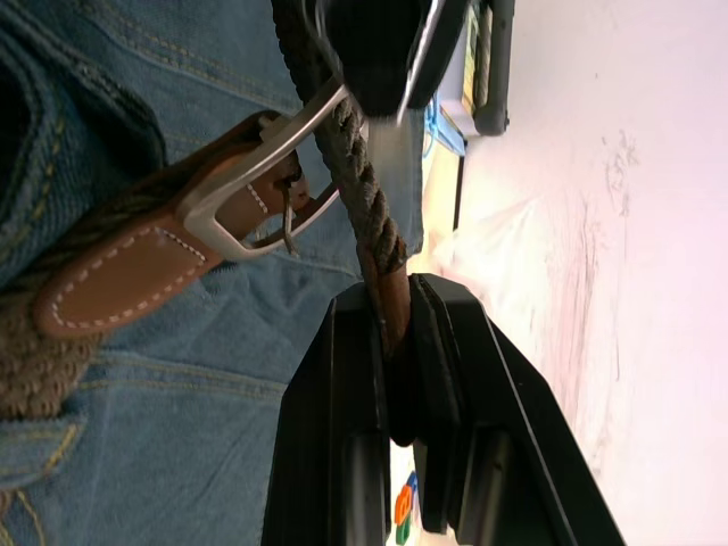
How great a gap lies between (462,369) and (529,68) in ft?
2.398

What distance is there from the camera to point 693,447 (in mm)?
581

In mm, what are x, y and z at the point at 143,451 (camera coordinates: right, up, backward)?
(-95, -79, -191)

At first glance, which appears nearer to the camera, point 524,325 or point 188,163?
point 188,163

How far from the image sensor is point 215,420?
0.230 m

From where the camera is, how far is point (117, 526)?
182 millimetres

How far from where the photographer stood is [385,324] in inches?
2.88

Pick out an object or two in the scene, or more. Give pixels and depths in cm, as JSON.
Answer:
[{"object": "buckle", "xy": [257, 170], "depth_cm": 9.3}]

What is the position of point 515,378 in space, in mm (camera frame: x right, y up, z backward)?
(22, -16, -65)

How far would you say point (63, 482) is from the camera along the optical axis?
0.519ft

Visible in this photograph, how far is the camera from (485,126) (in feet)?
1.960

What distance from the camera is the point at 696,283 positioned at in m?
0.586

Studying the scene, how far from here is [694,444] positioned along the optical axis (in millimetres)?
581

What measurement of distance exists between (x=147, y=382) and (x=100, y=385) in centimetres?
2.3

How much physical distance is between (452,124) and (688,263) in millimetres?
365

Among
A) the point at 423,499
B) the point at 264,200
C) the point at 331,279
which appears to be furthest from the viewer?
the point at 331,279

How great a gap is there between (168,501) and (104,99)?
0.175 metres

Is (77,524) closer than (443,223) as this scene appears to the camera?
Yes
